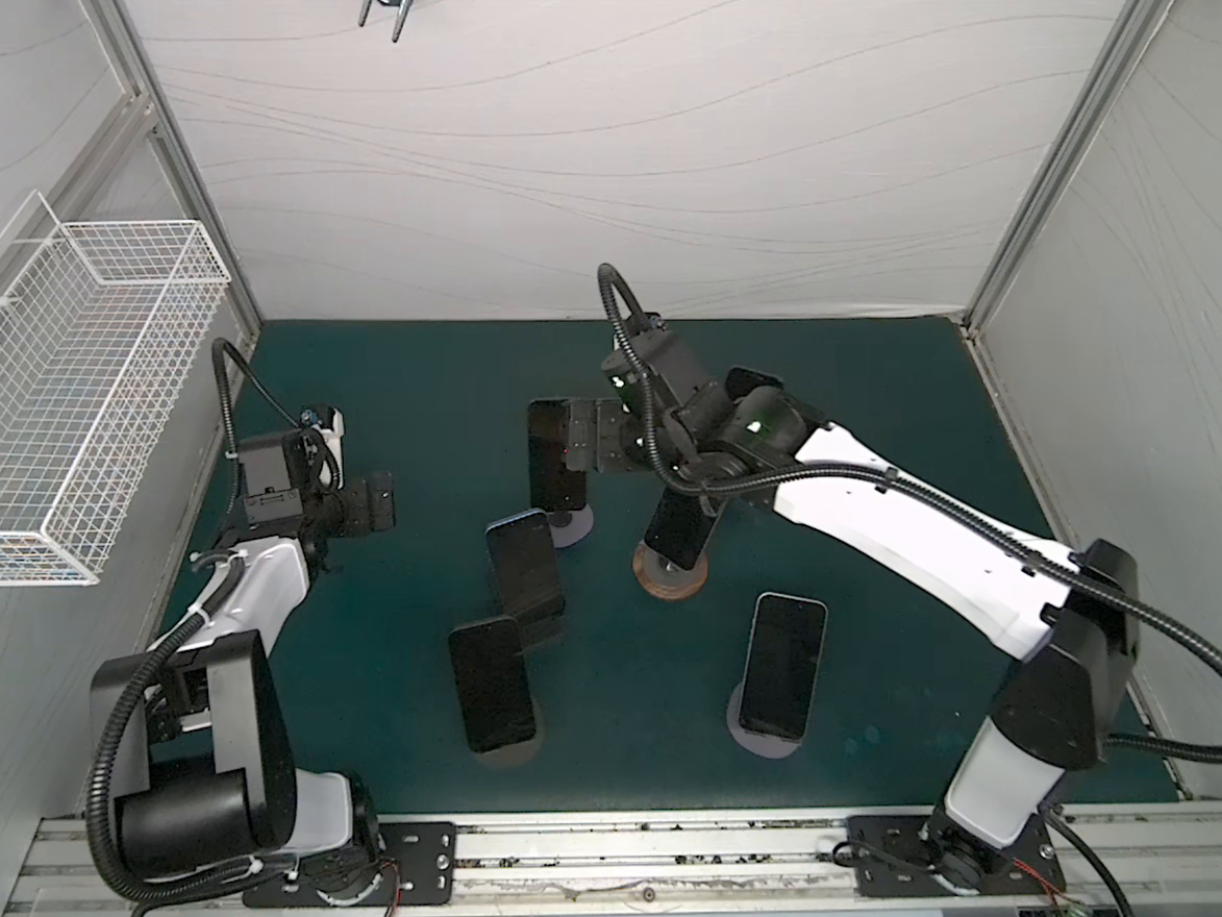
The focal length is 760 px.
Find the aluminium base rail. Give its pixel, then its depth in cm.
(1083, 863), 73.4 cm
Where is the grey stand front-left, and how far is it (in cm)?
(507, 758), 80.7 cm
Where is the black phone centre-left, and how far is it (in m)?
(523, 558), 0.822 m
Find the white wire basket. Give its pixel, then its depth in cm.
(26, 428), 70.4 cm
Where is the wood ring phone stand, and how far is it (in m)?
(662, 578), 0.950 m
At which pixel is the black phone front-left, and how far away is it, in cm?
(495, 688), 77.6 cm
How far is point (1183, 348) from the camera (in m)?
0.85
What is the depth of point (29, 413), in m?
0.71
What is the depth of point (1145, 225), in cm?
91.4
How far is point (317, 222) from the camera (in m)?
1.13
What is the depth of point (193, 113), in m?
0.99
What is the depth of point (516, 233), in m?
1.14
